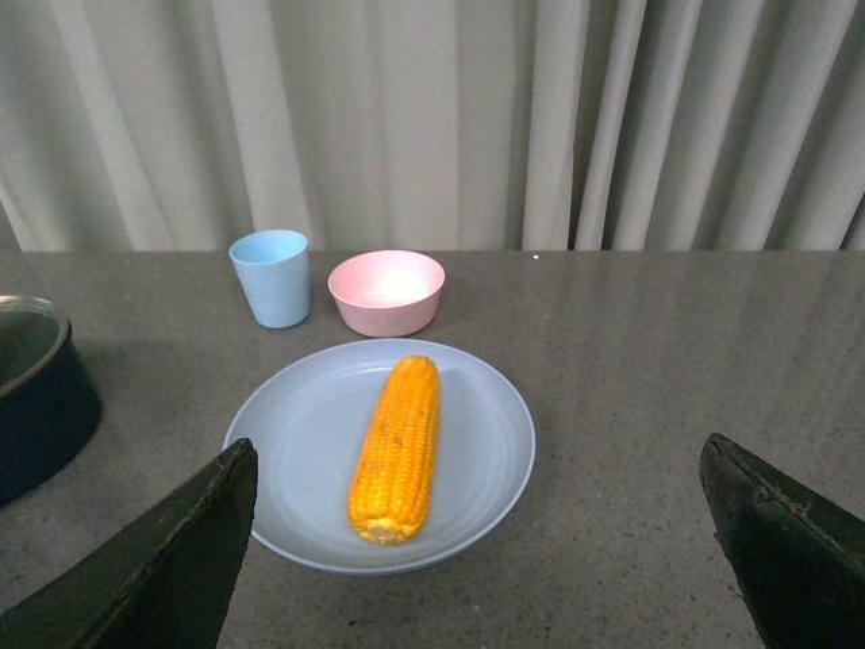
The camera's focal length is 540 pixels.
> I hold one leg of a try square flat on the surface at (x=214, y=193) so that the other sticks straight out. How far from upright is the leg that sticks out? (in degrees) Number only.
88
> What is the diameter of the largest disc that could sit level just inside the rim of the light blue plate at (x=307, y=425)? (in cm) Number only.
21.7
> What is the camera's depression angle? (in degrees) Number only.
33
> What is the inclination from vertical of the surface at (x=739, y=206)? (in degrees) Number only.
1
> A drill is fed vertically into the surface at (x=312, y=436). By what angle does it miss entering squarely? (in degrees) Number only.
0
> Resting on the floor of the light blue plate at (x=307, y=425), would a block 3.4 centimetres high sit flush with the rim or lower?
no
